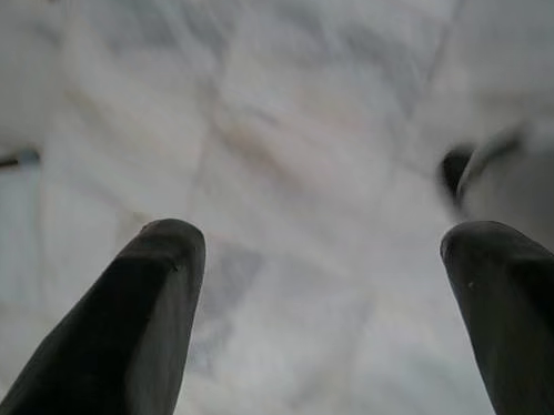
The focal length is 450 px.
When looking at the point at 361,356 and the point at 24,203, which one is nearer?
the point at 361,356

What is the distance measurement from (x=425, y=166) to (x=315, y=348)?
32.0 cm

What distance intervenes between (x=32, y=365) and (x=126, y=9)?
717 millimetres

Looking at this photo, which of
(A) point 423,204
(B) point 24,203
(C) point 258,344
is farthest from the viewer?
(B) point 24,203

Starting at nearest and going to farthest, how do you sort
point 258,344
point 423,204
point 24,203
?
point 423,204 < point 258,344 < point 24,203

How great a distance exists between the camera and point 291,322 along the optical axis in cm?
69.0

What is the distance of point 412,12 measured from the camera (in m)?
0.572

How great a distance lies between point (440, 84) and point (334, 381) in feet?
1.514

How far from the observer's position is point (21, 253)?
83.9 centimetres

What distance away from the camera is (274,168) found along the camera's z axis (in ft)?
2.138

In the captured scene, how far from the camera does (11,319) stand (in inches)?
33.93

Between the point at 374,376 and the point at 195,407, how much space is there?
316 millimetres

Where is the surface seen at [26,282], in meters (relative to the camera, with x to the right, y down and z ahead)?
(-0.461, 0.138, 0.843)

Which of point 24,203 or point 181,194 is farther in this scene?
point 24,203

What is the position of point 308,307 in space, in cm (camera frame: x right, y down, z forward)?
(4.8, 15.3, 67.7)

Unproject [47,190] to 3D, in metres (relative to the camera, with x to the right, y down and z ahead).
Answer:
(-0.409, -0.031, 0.817)

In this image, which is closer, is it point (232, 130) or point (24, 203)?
point (232, 130)

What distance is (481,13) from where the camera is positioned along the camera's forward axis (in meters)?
0.553

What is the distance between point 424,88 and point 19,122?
713 millimetres

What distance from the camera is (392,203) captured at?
0.620 metres

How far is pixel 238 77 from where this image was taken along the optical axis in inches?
25.30

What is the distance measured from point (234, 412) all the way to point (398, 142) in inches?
20.25

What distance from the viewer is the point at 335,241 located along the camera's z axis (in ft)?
2.130
